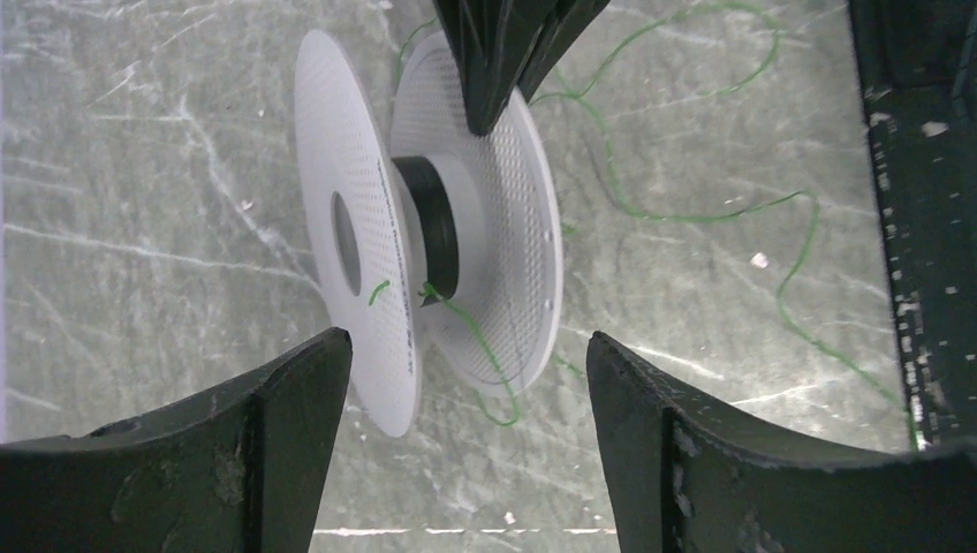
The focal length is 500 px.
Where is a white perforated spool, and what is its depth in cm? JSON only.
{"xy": [343, 161], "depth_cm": 20.3}
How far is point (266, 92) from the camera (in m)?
0.407
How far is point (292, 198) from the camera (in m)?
0.397
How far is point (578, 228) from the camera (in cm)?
35.1
